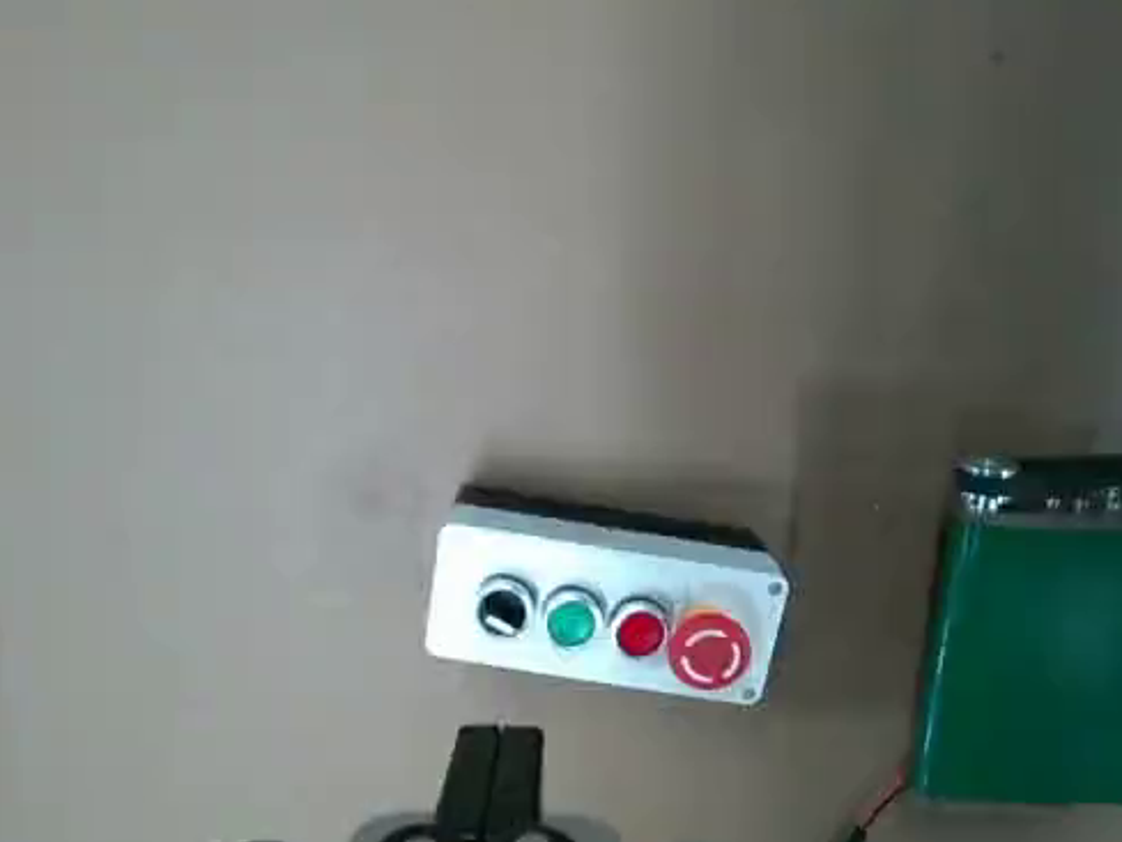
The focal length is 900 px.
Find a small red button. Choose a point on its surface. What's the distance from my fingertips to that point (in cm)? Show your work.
Where the fingertips would meet: pixel (503, 774), depth: about 15.6 cm
Small red button: pixel (709, 645), depth: about 41.7 cm
Ahead = object depth - fingertip depth = 41.7 - 15.6 = 26.1 cm
Right of the fingertips: about 8.2 cm
Down from the fingertips: about 2.4 cm
Total distance = sqrt(ahead^2 + right^2 + down^2) = sqrt(26.1^2 + 8.2^2 + 2.4^2) = 27.5 cm
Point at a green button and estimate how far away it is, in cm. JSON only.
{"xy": [571, 622], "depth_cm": 42.6}
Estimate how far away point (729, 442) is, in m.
0.479
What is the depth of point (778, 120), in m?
0.434
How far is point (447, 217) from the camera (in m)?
0.449
